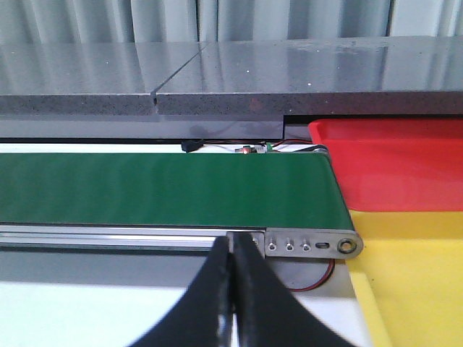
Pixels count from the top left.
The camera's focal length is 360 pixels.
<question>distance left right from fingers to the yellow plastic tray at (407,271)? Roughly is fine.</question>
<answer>17 centimetres to the right.</answer>
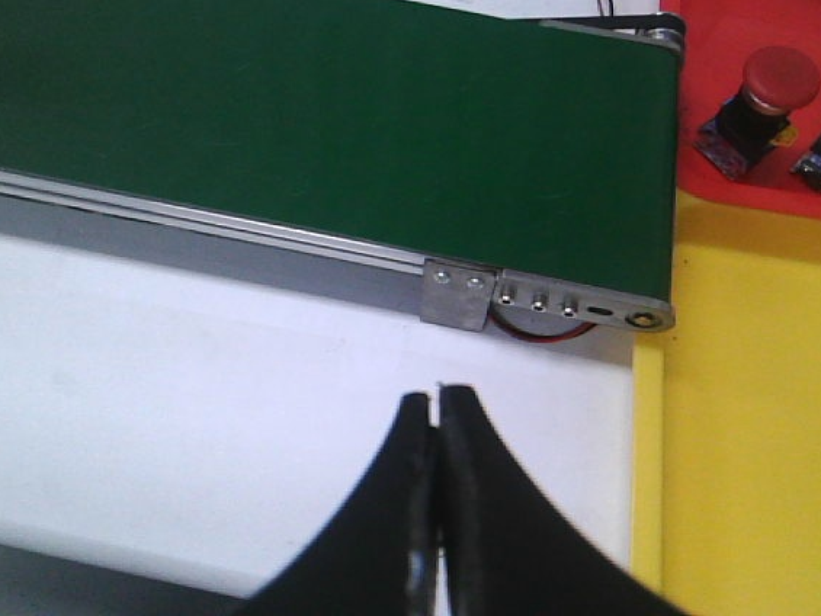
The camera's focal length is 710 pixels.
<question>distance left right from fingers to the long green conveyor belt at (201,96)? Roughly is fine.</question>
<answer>12 centimetres to the left.</answer>
